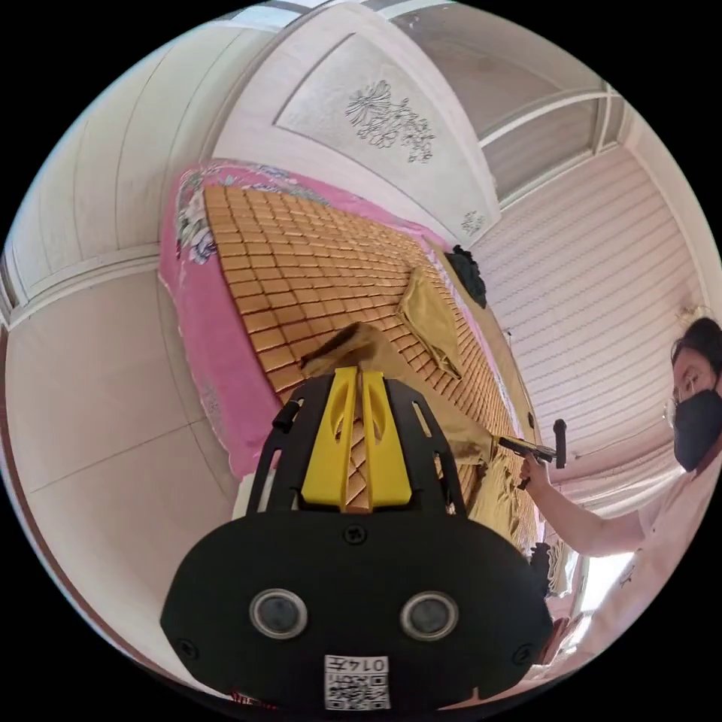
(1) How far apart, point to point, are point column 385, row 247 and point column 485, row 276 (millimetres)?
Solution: 1638 millimetres
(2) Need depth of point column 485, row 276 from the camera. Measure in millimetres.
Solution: 1703 millimetres
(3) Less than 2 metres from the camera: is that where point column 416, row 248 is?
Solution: Yep
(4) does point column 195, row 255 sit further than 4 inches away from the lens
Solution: Yep
